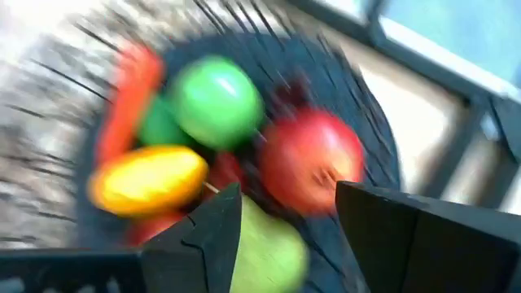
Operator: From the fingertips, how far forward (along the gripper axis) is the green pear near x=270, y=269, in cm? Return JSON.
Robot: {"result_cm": 6.1}
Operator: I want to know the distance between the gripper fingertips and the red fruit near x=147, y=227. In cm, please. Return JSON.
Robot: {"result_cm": 16.7}
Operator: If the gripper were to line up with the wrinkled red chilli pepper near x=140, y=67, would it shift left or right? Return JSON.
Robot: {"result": "left"}
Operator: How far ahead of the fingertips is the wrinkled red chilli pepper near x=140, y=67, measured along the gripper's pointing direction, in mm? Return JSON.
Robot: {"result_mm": 169}
